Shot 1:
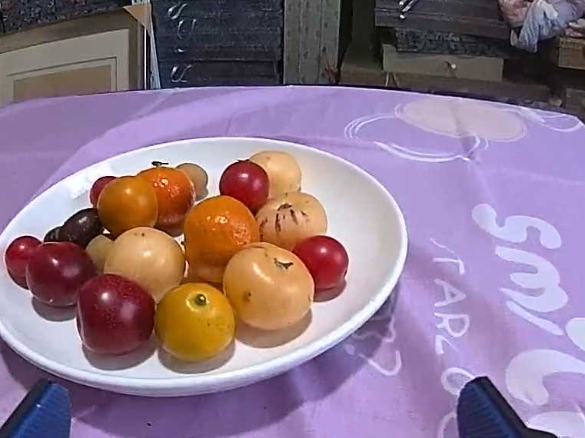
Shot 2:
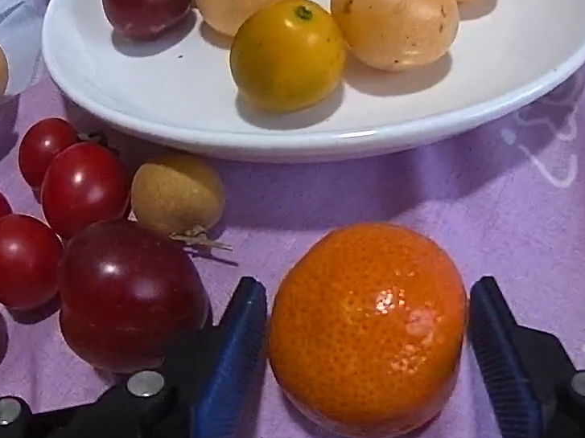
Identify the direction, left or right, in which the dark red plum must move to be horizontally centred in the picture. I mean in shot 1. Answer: right
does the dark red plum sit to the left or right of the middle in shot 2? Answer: left
